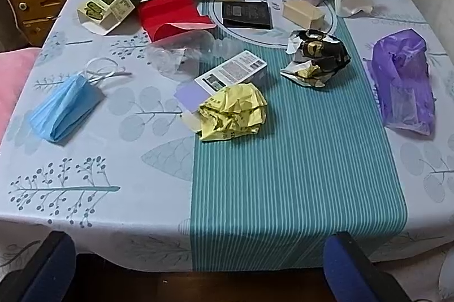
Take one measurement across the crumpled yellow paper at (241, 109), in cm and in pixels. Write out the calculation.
Real span ≈ 7.4 cm
Opposite edges: (198, 119), (267, 104)
Span in the image = √((267 − 198)² + (119 − 104)²) = 71 px
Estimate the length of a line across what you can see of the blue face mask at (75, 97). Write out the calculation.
Real span ≈ 4.8 cm
Opposite edges: (61, 83), (90, 112)
Span in the image = √((90 − 61)² + (112 − 83)²) = 41 px
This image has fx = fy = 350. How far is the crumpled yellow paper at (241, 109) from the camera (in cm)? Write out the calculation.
Depth = focal length × real span ÷ span in the image = 350 × 7.4 ÷ 71 = 36.5 cm
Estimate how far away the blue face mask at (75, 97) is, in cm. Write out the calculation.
Depth = focal length × real span ÷ span in the image = 350 × 4.8 ÷ 41 = 41.0 cm
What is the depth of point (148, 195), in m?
0.338
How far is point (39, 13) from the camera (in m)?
1.216
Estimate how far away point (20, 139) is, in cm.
38.3
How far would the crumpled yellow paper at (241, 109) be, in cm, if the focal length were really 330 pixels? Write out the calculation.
Depth = focal length × real span ÷ span in the image = 330 × 7.4 ÷ 71 = 34.4 cm
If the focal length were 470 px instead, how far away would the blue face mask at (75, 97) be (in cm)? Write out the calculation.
Depth = focal length × real span ÷ span in the image = 470 × 4.8 ÷ 41 = 55.0 cm
